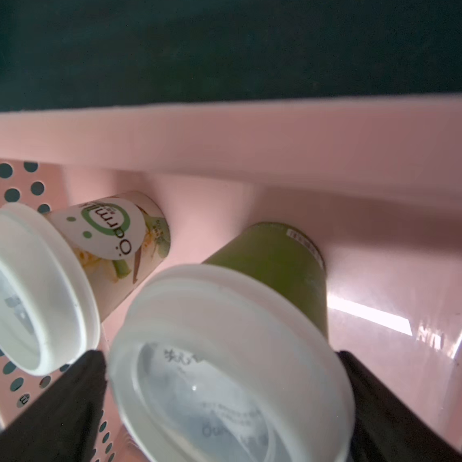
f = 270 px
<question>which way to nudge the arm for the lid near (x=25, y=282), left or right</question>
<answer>left</answer>
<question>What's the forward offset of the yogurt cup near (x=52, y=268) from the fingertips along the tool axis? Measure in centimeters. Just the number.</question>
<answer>1.7</answer>
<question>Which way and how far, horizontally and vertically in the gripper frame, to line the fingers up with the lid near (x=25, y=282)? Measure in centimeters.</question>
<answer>6.6 to the left and 2.5 up</answer>
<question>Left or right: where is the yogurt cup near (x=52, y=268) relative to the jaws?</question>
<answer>left</answer>
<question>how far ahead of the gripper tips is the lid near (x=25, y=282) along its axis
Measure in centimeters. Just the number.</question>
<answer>1.2</answer>
